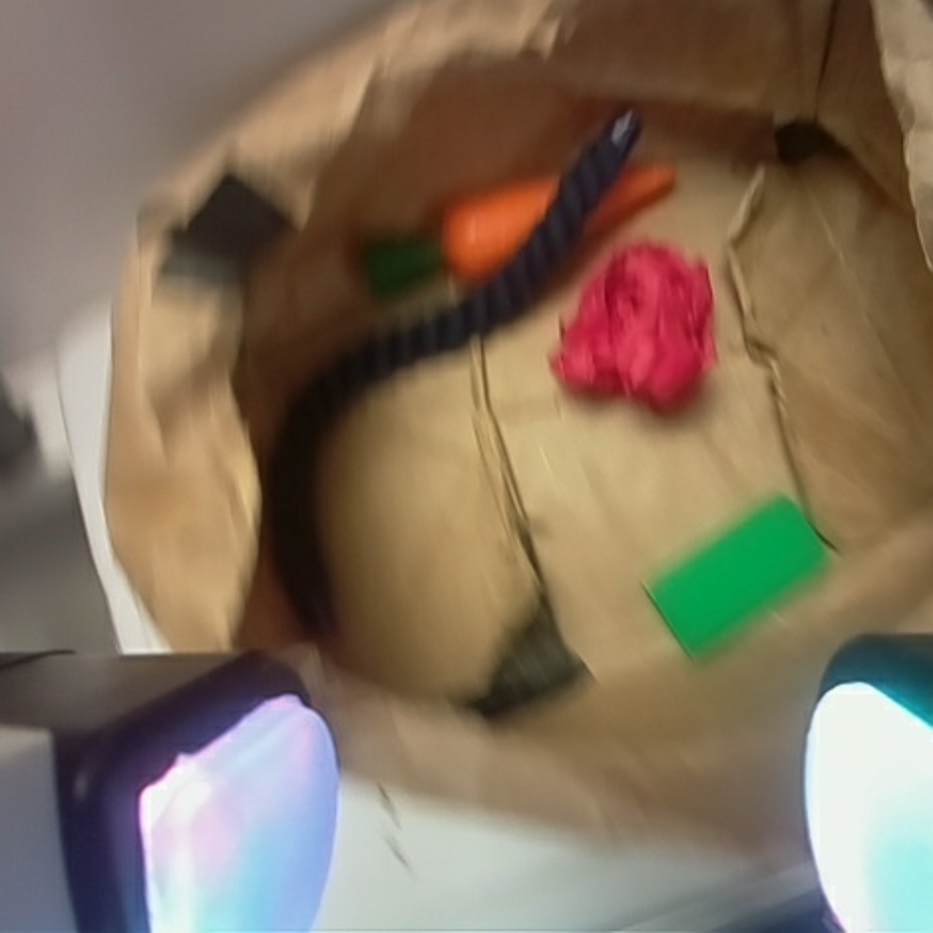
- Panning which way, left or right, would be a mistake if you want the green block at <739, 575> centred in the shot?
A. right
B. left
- B
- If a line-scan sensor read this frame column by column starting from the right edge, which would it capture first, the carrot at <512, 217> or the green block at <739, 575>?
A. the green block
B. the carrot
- A
